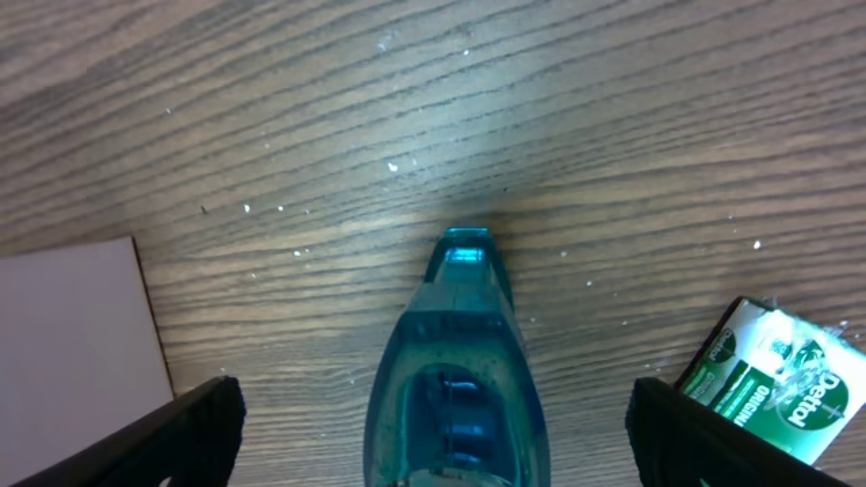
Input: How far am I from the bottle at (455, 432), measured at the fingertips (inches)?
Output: 0.6
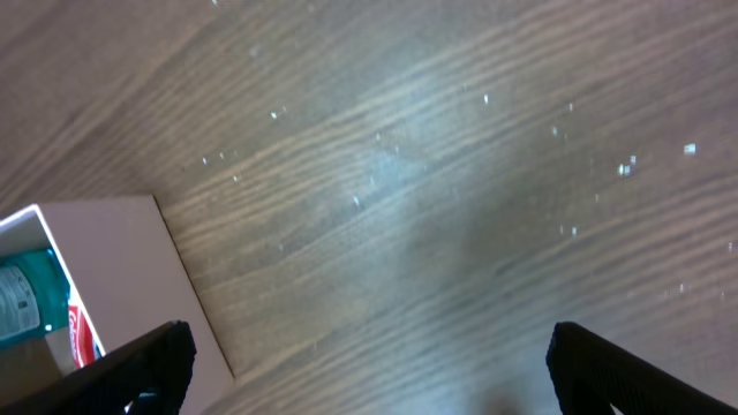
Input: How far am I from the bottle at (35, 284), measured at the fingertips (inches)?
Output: 14.8
